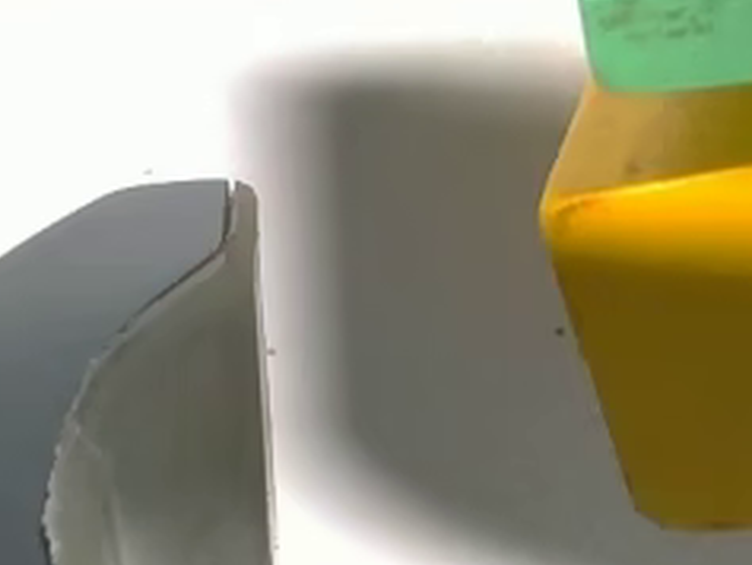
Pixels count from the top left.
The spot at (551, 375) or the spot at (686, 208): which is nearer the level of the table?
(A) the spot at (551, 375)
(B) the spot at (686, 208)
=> A
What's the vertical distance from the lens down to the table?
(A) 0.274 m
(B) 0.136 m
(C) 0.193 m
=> B
